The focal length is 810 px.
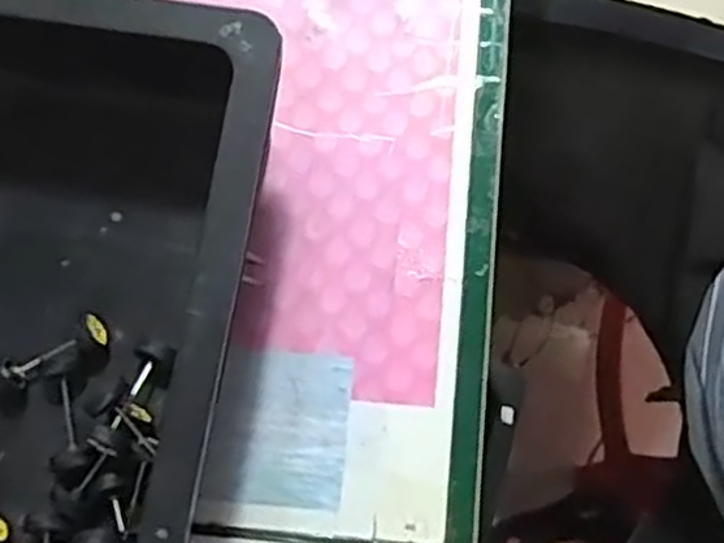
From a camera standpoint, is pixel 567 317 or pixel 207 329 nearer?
pixel 207 329

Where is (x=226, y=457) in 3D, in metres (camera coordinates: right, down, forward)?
(-0.063, 0.086, 0.398)

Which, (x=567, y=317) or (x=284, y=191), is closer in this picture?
(x=284, y=191)

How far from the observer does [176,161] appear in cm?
39.7

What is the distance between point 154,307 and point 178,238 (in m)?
0.035

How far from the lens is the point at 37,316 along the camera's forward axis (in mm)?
408

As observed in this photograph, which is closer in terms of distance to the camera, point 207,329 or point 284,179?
point 207,329

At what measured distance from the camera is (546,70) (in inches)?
20.07

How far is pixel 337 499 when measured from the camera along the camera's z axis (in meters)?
0.391

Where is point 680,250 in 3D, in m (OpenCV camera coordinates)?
(0.192, -0.013, 0.476)

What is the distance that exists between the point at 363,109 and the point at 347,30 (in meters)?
0.044

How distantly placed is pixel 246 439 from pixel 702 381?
0.256 metres

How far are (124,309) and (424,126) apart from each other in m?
0.173

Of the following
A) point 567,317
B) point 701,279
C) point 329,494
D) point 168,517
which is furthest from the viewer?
point 567,317

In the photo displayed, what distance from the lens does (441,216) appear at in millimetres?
398

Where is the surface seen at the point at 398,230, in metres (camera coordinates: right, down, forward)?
(0.018, -0.021, 0.399)

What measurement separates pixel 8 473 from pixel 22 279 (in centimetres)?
8.9

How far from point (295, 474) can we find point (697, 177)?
287 millimetres

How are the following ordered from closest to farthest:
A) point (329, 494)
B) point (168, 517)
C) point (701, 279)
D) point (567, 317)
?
1. point (168, 517)
2. point (329, 494)
3. point (701, 279)
4. point (567, 317)

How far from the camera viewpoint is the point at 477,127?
1.316 feet

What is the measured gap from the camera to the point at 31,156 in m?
0.411

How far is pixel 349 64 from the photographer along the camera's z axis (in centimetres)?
41.0

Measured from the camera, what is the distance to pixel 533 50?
0.512 m
